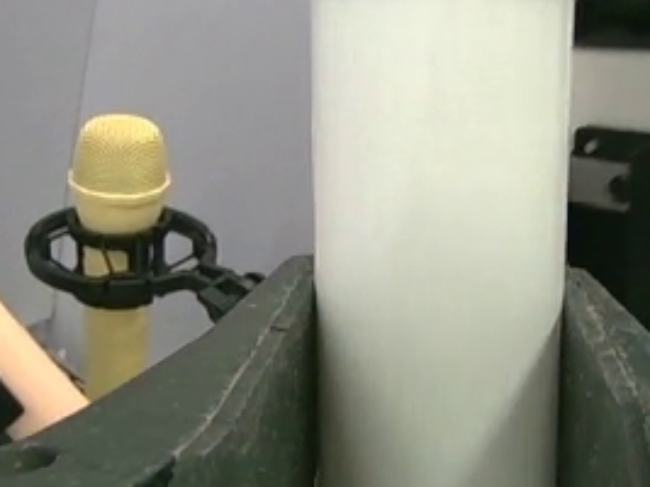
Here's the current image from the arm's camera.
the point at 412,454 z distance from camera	11.9 cm.
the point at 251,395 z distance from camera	9.4 cm.
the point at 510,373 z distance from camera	11.7 cm.
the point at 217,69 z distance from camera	73.5 cm.
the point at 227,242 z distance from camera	77.4 cm.
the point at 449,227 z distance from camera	11.2 cm.
